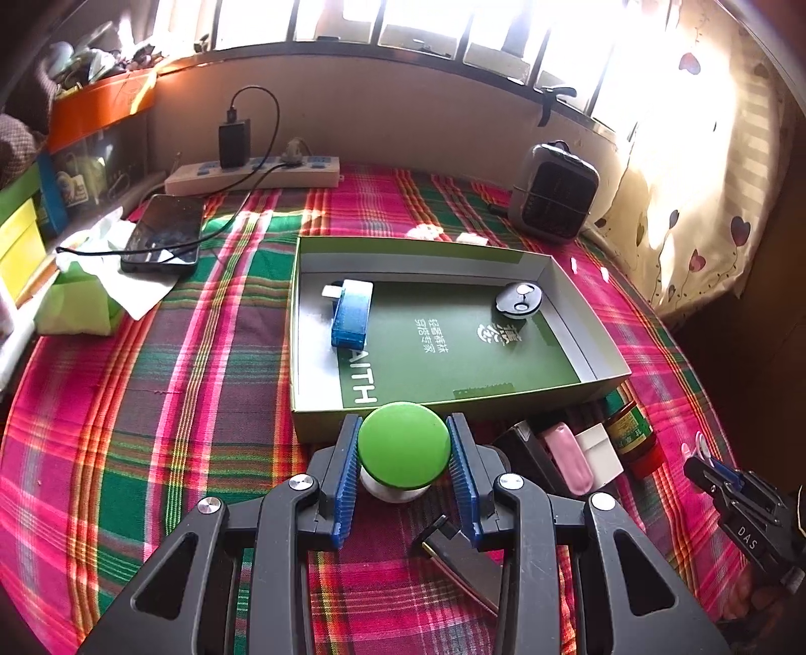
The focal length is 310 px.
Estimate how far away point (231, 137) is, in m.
0.299
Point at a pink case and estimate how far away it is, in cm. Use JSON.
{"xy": [560, 442], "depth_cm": 15.9}
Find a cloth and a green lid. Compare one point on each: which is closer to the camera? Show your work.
Cloth: pixel (197, 401), depth ≈ 15.4 cm
Green lid: pixel (404, 442), depth ≈ 10.2 cm
Compare the depths: 10.2 < 15.4
Closer to the camera: green lid
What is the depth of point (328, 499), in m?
0.074
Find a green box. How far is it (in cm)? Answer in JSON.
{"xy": [441, 348], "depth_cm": 21.7}
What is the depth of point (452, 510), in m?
0.146
